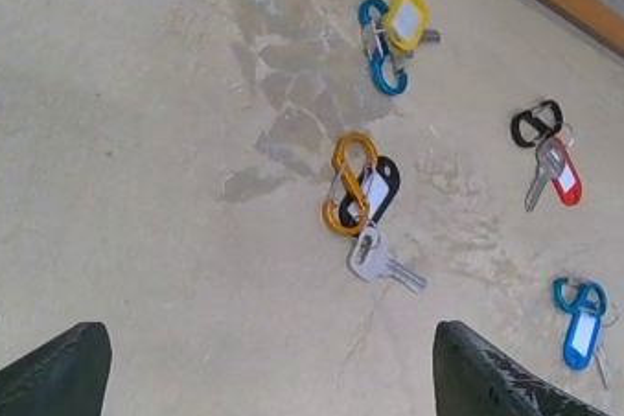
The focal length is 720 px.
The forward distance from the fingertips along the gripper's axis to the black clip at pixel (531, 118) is 260 millimeters.
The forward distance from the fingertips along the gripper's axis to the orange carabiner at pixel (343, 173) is 165 millimeters.
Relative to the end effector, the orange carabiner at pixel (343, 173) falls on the right.
